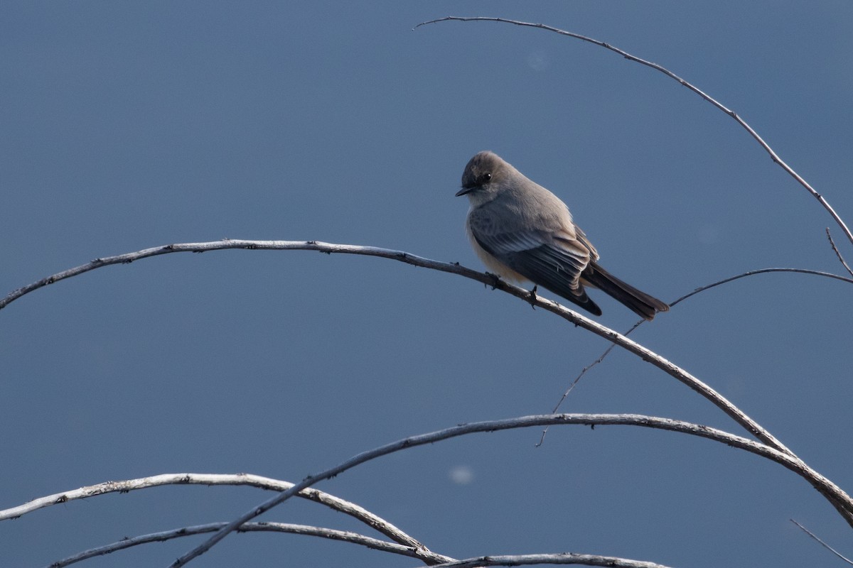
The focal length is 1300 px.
* **the bird seen at (538, 238) depth value:** 85.4 cm
* **the surface at (497, 170) range from camera:** 91.3 cm
* **camera depth of the surface at (485, 205):** 90.0 cm
* **the surface at (527, 256) depth:** 84.1 cm
* **the bird seen at (538, 238) → the surface at (546, 251) length:** 1.5 cm
* **the surface at (546, 251) depth value:** 84.3 cm
